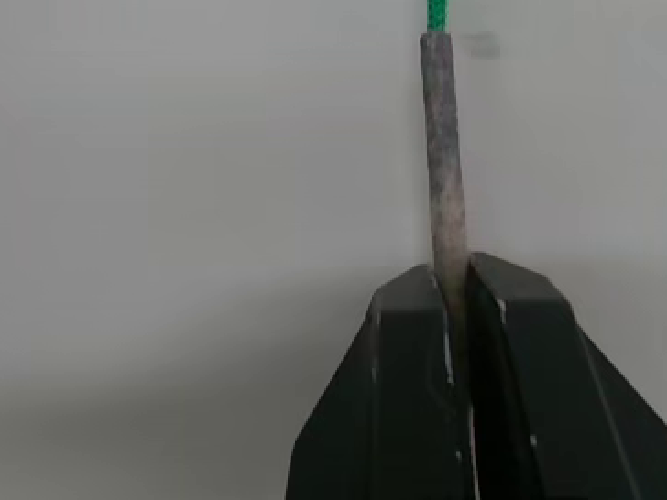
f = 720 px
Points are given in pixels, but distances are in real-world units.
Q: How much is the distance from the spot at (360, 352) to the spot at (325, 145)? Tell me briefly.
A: Close to 4.1 cm.
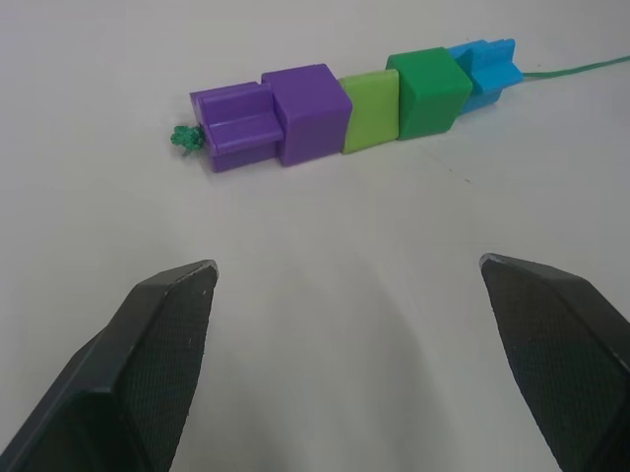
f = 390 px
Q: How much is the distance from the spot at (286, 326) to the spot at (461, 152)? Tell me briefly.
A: Close to 13.1 cm.
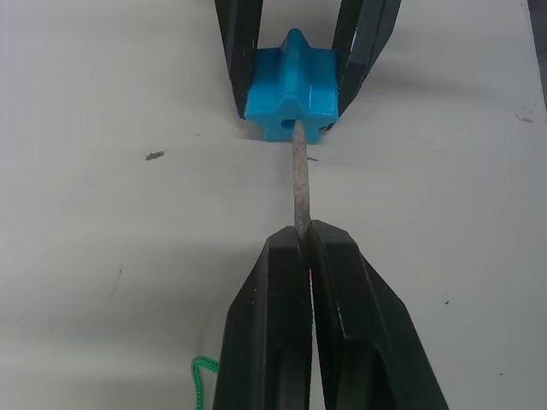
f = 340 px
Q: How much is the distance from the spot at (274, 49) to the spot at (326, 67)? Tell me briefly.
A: Close to 2.3 cm.
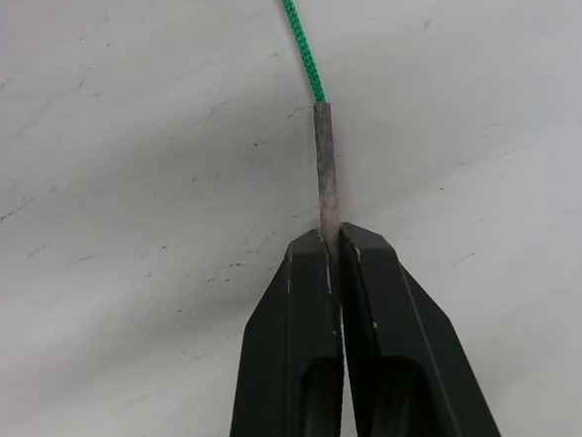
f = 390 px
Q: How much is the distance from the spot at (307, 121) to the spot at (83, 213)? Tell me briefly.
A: Close to 6.3 cm.
